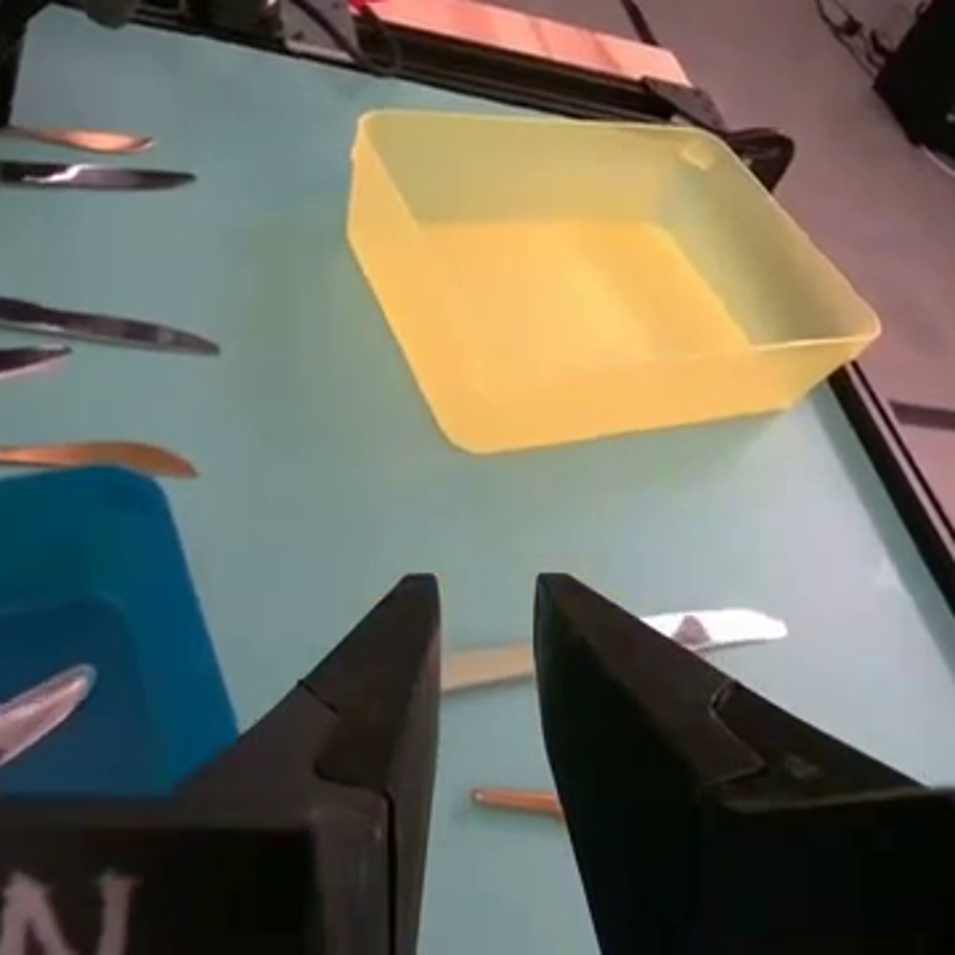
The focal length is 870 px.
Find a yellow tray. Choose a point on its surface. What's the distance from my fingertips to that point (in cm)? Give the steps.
Where the fingertips would meet: at (506, 619), depth ≈ 10.9 cm
Yellow tray: at (614, 295), depth ≈ 52.6 cm
Forward = object depth - fingertip depth = 52.6 - 10.9 = 41.7 cm
Right of the fingertips ≈ 10.6 cm
Down from the fingertips ≈ -12.5 cm
Total distance = sqrt(forward^2 + right^2 + down^2) = sqrt(41.7^2 + 10.6^2 + (-12.5)^2) = 44.8 cm
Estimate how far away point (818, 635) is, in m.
0.409
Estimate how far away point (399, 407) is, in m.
0.415
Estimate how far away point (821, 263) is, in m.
0.498
